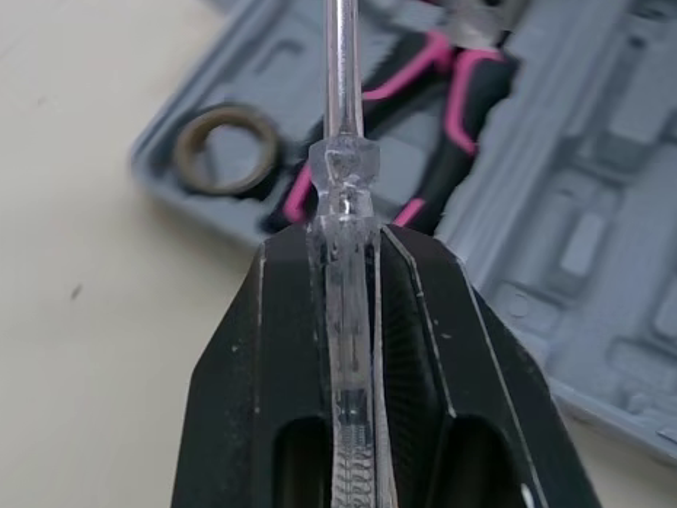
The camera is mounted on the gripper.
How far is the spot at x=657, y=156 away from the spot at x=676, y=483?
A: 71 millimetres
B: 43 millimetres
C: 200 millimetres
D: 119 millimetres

D

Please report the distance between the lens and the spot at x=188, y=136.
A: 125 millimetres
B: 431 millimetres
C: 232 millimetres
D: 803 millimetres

C

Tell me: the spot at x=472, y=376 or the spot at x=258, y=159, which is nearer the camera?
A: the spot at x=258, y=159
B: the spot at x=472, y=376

B

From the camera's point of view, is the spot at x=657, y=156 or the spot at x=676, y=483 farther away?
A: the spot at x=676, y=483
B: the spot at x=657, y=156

B

